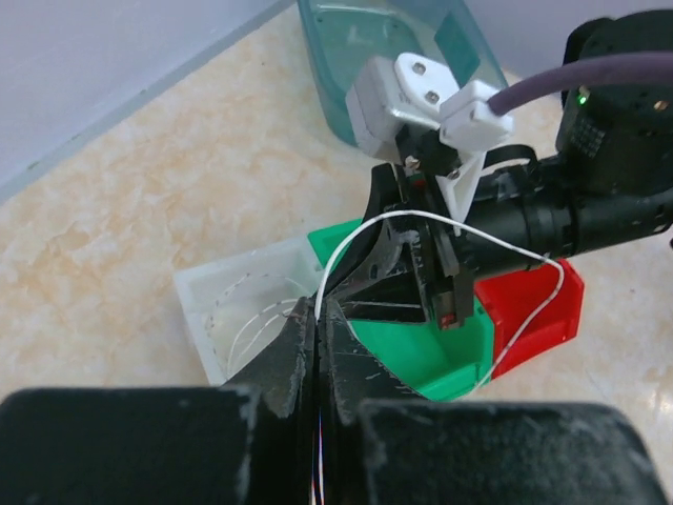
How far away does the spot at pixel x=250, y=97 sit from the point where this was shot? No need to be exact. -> ~59 cm
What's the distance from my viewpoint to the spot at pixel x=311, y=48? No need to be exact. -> ~53 cm
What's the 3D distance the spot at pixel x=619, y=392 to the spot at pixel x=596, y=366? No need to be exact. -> ~3 cm
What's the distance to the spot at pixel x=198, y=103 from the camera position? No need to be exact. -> ~56 cm
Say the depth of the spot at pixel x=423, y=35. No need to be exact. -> ~73 cm
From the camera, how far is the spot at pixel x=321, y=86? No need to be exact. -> ~54 cm
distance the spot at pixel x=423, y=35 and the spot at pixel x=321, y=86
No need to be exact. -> ~29 cm
